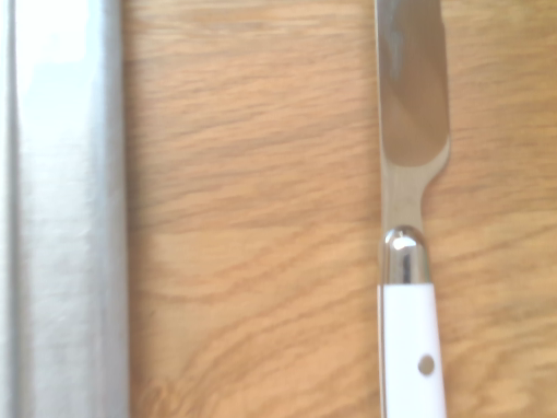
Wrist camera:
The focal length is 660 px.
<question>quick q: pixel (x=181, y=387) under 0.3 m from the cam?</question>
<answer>yes</answer>
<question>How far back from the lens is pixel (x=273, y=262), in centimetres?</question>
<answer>17.1 cm</answer>
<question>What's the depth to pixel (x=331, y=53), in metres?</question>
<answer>0.173 m</answer>
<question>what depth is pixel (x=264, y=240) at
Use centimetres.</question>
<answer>17.2 cm</answer>
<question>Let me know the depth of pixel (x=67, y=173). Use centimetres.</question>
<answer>16.1 cm</answer>
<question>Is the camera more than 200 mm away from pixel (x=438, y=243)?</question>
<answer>no</answer>
